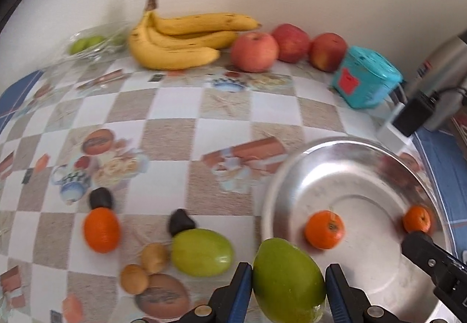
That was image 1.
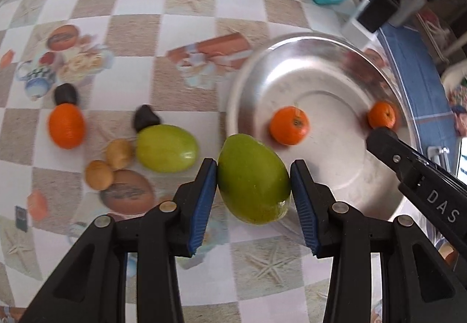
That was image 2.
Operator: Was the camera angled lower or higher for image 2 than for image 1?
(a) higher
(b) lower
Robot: b
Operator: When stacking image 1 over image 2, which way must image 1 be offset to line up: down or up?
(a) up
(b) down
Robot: a
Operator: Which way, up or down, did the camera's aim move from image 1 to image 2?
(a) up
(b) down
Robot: b
